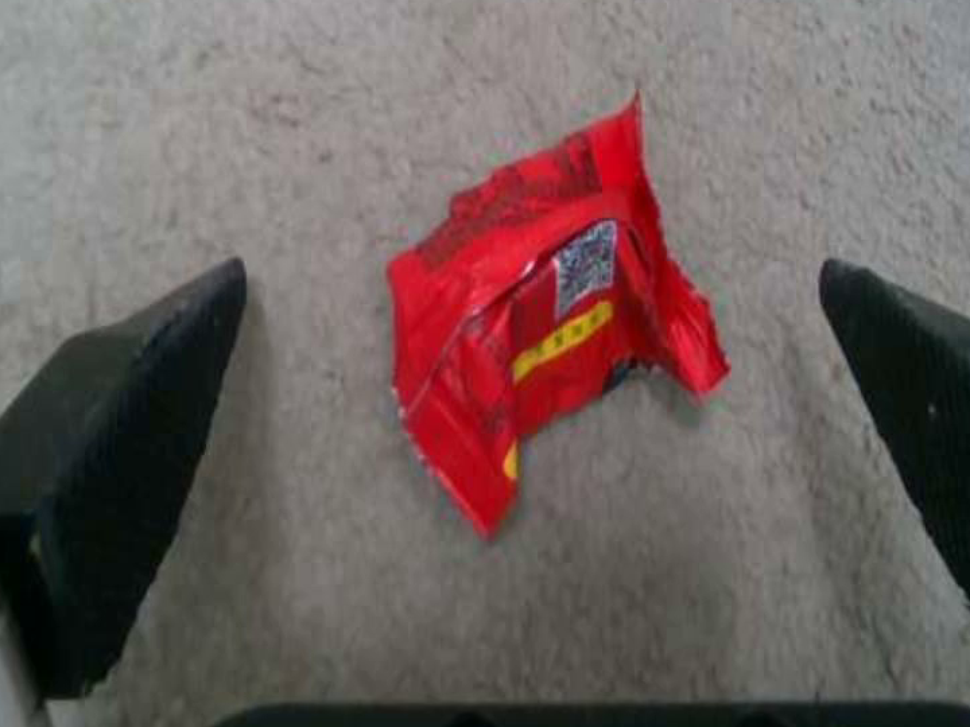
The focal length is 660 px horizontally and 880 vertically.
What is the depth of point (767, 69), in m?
0.169
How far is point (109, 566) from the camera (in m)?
0.078
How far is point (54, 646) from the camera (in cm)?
7.0
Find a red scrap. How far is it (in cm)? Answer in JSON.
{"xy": [548, 326], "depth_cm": 11.9}
